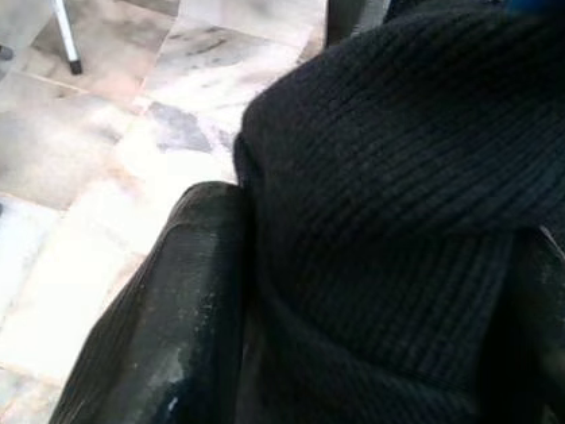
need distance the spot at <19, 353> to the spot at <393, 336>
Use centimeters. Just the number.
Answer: 93.6
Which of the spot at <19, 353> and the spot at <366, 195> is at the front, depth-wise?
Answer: spot at <366, 195>
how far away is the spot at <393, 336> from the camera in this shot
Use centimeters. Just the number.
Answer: 6.3
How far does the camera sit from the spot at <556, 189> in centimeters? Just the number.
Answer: 5.9
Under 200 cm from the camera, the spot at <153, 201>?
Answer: Yes.
